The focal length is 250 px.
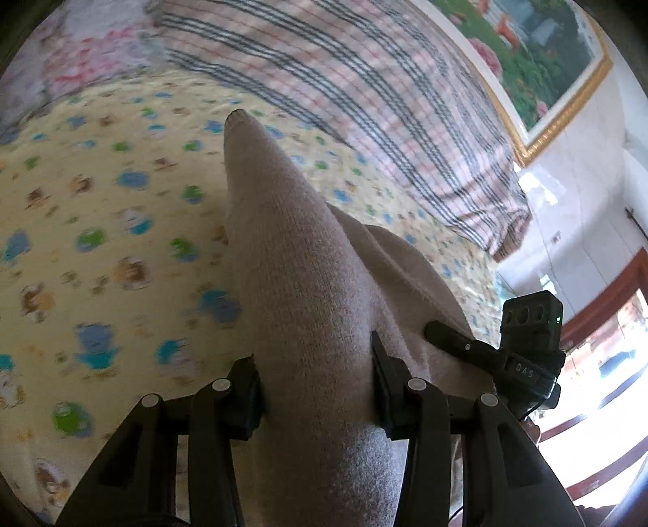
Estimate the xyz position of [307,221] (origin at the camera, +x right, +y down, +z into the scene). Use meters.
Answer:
(-0.005, -0.023, 0.109)

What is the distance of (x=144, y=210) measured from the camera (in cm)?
18.1

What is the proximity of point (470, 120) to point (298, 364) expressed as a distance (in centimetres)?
66.7

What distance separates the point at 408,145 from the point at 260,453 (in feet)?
1.955

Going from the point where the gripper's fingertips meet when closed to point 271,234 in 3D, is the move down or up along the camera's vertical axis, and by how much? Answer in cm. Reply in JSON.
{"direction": "up", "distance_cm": 5.1}

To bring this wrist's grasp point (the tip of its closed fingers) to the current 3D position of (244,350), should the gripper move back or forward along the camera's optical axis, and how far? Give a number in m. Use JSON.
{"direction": "forward", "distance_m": 0.046}

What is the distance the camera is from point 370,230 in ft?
0.688

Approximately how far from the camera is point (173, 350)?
14.3 cm

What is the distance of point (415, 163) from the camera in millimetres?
532

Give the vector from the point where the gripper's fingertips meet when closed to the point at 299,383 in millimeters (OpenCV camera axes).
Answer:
(-7, 3, -50)

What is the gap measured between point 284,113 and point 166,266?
382 millimetres

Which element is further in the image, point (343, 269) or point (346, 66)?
point (346, 66)

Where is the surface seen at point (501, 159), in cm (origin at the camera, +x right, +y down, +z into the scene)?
(55.3, -34.6, 55.3)

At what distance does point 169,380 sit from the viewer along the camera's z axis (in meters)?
0.130

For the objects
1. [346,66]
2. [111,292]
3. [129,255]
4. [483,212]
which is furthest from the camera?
[483,212]

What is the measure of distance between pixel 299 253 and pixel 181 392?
0.121m

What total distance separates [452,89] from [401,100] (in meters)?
0.143

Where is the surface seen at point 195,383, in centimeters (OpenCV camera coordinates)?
(-8.2, 7.3, 14.0)

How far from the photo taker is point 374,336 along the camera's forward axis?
0.103 m

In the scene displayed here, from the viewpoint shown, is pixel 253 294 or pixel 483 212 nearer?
pixel 253 294

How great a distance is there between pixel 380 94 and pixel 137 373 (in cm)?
55.5

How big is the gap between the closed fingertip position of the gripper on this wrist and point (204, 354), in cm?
8.7

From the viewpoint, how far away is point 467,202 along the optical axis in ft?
2.042

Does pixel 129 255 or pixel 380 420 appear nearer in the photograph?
pixel 380 420

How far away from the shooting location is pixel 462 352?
0.557 ft

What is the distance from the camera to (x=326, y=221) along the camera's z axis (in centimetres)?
11.4

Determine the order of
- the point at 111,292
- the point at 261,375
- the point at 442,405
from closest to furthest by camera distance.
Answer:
the point at 442,405 → the point at 261,375 → the point at 111,292
